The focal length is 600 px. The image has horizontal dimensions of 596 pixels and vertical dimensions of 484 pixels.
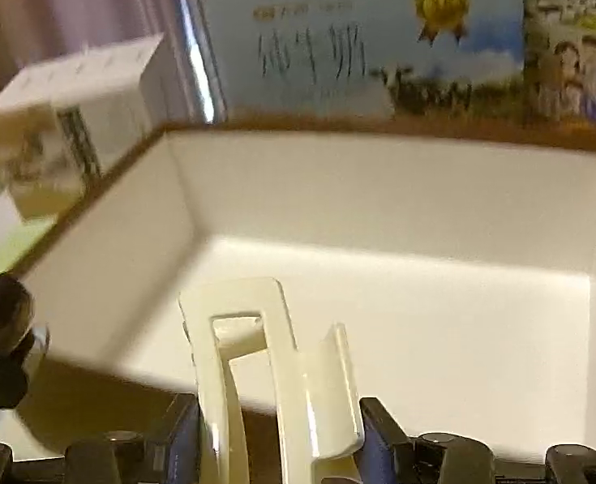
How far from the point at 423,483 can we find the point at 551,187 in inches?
13.22

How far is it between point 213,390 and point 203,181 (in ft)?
1.21

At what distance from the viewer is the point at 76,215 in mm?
388

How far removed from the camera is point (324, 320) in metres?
0.43

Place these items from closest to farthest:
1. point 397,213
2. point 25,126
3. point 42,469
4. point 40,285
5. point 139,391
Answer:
point 42,469 → point 139,391 → point 40,285 → point 397,213 → point 25,126

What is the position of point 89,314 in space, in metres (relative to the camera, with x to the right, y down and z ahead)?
(-0.147, 0.051, 0.409)

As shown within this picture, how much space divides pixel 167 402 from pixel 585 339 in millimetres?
279

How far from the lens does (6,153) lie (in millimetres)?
563

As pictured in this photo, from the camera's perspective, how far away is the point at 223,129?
0.46 meters

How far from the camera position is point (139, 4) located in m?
1.47

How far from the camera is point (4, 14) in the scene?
1.51 meters

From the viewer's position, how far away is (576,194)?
1.248 ft

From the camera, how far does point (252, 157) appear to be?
463mm

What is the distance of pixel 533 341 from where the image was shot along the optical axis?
380 mm

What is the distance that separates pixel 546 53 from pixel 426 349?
31.9 centimetres

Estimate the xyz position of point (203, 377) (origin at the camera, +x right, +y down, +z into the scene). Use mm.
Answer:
(-23, 33, 144)

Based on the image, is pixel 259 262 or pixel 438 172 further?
pixel 259 262

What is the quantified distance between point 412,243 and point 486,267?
59 millimetres

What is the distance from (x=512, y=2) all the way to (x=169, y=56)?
0.36m

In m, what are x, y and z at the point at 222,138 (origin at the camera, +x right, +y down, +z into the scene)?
(-0.058, -0.080, 0.460)

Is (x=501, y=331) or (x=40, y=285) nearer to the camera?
(x=40, y=285)

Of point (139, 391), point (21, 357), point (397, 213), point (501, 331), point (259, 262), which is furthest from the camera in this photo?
point (259, 262)

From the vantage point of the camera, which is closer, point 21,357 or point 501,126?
point 21,357
